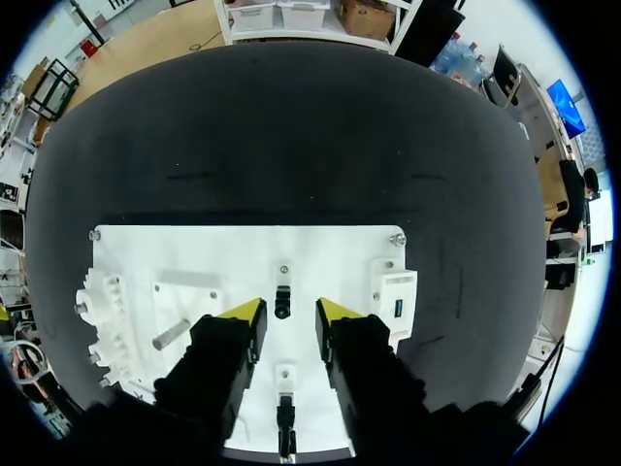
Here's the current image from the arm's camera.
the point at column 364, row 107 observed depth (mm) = 159
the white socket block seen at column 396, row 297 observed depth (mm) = 118
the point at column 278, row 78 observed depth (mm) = 159
